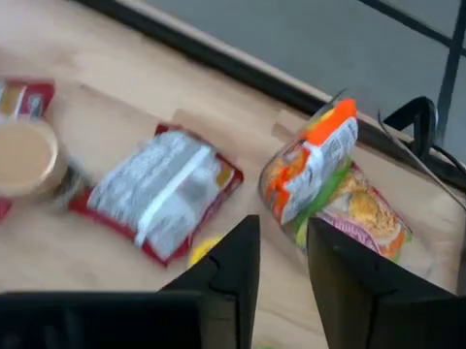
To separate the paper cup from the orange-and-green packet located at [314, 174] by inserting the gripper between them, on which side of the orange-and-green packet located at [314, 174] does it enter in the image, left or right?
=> left
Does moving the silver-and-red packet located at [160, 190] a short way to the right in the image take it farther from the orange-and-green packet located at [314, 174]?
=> no
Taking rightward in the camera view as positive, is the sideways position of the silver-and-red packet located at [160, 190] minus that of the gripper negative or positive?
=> negative
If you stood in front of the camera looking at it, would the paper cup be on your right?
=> yes
